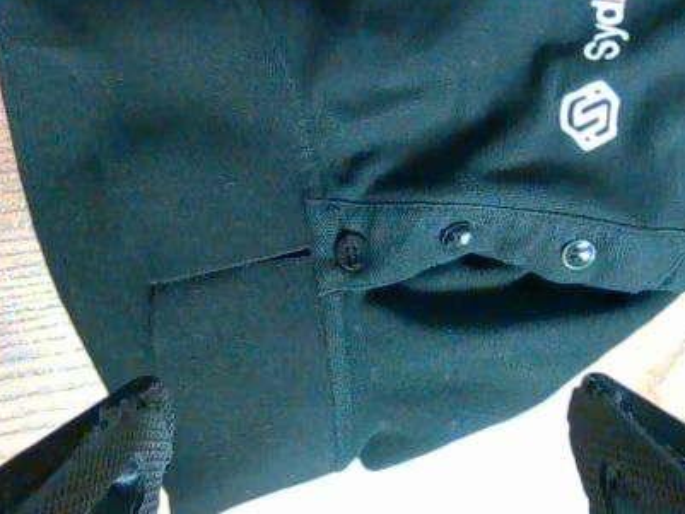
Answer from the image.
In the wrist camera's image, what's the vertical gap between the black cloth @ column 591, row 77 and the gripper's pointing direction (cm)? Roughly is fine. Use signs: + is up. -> 3
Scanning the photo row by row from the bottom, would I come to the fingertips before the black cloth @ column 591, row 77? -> yes
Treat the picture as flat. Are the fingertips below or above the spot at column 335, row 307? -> below
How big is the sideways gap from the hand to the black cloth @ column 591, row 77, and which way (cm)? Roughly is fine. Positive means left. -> -8
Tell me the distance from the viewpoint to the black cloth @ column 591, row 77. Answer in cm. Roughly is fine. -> 19
